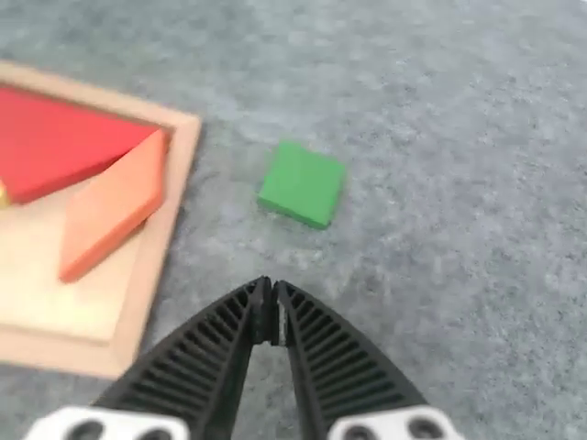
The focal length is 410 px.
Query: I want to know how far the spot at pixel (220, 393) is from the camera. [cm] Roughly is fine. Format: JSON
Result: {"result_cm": 8}
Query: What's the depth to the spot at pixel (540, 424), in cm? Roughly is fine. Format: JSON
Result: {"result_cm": 20}
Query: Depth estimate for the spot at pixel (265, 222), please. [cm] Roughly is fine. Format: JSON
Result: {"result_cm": 20}
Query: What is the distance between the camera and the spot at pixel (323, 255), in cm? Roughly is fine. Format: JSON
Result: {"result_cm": 20}
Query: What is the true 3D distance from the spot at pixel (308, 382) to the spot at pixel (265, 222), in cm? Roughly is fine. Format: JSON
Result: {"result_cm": 12}
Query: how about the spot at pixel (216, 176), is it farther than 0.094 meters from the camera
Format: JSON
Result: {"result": true}
